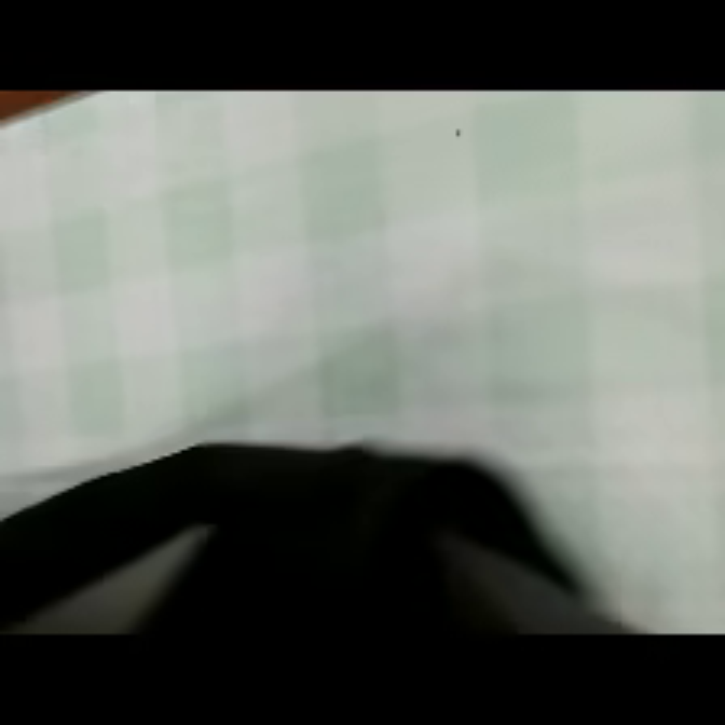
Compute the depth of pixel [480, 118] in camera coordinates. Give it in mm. 302 mm.
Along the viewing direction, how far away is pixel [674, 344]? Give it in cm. 27.5 cm.
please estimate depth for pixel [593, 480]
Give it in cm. 29.2 cm.
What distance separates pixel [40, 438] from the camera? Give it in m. 0.434 m.
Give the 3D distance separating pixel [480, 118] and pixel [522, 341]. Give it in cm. 9.3 cm.
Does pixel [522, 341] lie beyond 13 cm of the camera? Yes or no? Yes.
